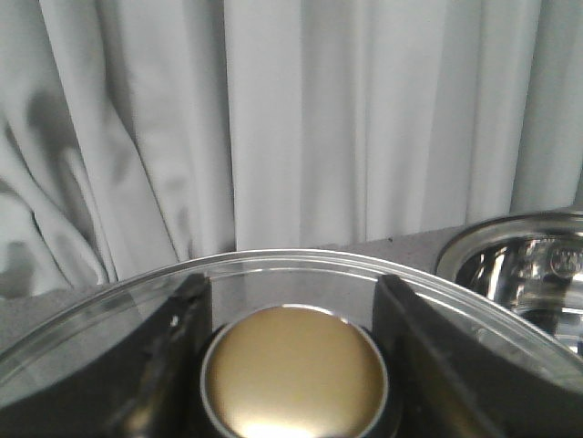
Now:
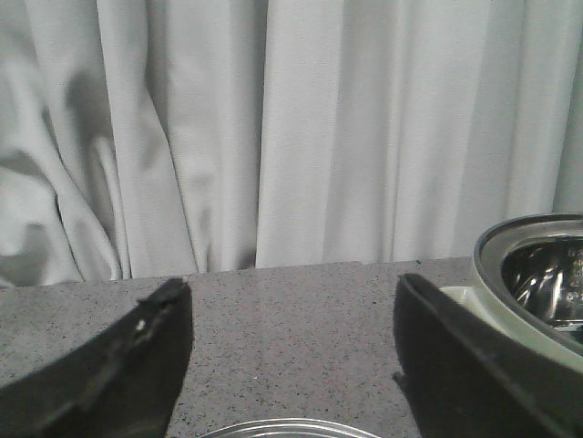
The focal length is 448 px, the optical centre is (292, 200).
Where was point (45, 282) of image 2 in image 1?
[35, 292]
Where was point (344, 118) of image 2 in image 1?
[310, 114]
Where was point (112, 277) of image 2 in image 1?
[99, 282]
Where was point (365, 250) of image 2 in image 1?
[340, 230]
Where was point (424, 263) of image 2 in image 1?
[396, 240]
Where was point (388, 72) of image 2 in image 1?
[351, 63]
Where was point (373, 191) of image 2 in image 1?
[344, 178]
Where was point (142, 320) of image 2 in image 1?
on the gripper
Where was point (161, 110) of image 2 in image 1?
[128, 121]
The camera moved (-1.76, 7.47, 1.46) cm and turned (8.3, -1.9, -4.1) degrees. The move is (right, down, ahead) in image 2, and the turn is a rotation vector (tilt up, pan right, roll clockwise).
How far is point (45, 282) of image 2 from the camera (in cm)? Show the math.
In image 1: (35, 292)
Lens distortion: small
Without the rotation = (35, 292) rotated by (-8.3, 1.9, 4.1) degrees = (37, 341)
Shift in y = 341 - 282 = 59 px
Pixels from centre = 341 - 200 = 141 px
Depth = (focal length * move down - pixels from centre * move ahead) / shift = (448 * 7.47 - 141 * 1.46) / 59 = (3346.56 - 205.86) / 59 = 3140.7 / 59 = 53.2 cm
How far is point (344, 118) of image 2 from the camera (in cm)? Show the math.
In image 1: (310, 114)
Lens distortion: small
Without the rotation = (310, 114) rotated by (-8.3, 1.9, 4.1) degrees = (328, 182)
Shift in y = 182 - 118 = 64 px
Pixels from centre = 182 - 200 = -18 px
Depth = (focal length * move down - pixels from centre * move ahead) / shift = (448 * 7.47 - (-18) * 1.46) / 64 = (3346.56 - (-26.28)) / 64 = 3372.84 / 64 = 52.7 cm
